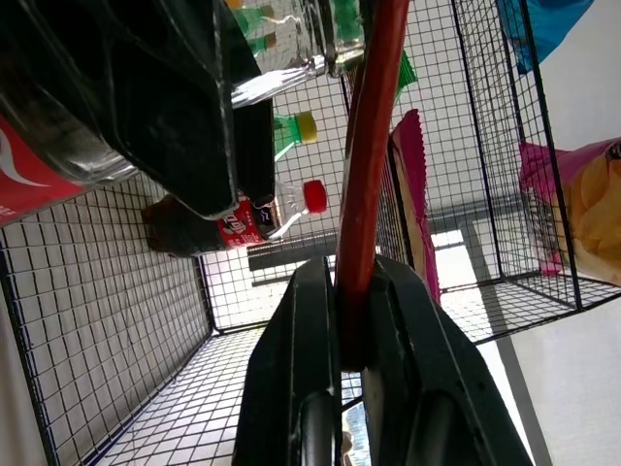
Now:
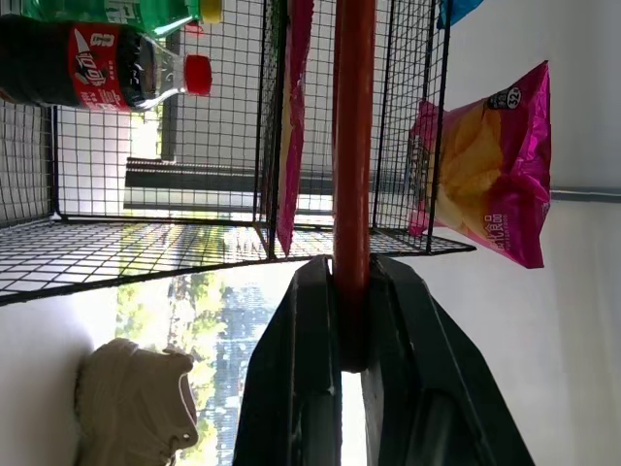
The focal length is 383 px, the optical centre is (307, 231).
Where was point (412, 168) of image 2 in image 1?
[534, 220]
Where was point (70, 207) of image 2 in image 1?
[224, 322]
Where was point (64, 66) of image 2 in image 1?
[215, 226]
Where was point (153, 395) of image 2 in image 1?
out of view
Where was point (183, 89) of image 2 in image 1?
[305, 212]
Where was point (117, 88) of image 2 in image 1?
[255, 230]
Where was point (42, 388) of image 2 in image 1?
out of view
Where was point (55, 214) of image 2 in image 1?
[214, 330]
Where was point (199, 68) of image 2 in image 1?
[315, 191]
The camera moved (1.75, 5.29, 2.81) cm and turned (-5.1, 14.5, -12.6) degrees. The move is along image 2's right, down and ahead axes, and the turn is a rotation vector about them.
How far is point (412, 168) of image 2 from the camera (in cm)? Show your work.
Same point in image 1: (534, 220)
Lens distortion: small
With the camera's turn undone = (534, 220) rotated by (5.1, -14.5, 12.6) degrees = (420, 224)
Shift in y = 224 − 168 = 56 px
Pixels from centre = 224 − 231 = -7 px
Depth = (focal length × move down − pixels from centre × move ahead) / shift = (383 × 5.29 − (-7) × 2.81) / 56 = (2026.07 − (-19.67)) / 56 = 2045.74 / 56 = 36.5 cm
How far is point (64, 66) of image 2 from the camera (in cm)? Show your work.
Same point in image 1: (215, 226)
Lens distortion: small
With the camera's turn undone = (215, 226) rotated by (5.1, -14.5, 12.6) degrees = (111, 156)
Shift in y = 156 − 66 = 90 px
Pixels from centre = 156 − 231 = -75 px
Depth = (focal length × move down − pixels from centre × move ahead) / shift = (383 × 5.29 − (-75) × 2.81) / 90 = (2026.07 − (-210.75)) / 90 = 2236.82 / 90 = 24.9 cm
